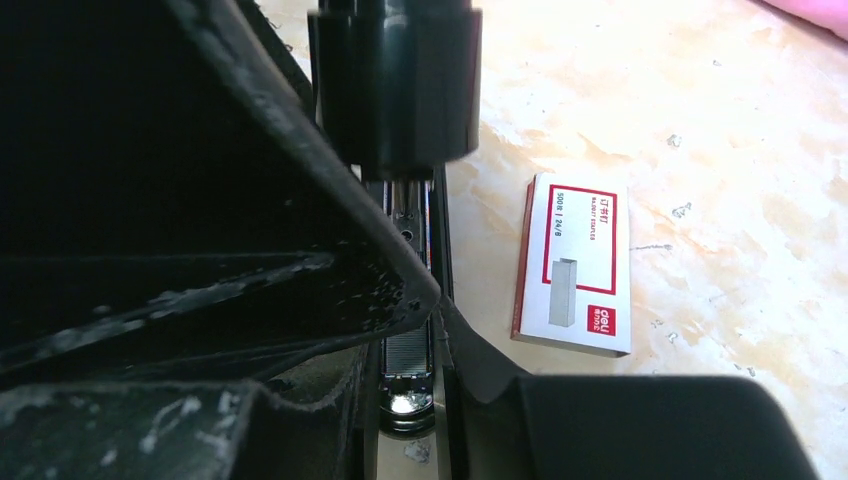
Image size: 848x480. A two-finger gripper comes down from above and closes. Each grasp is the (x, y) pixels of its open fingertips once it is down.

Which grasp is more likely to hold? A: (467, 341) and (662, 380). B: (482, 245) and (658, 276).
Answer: B

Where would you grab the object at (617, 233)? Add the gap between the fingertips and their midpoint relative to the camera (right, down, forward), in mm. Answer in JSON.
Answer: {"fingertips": [[490, 251], [648, 276]], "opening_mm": 62, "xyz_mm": [57, 8, 170]}

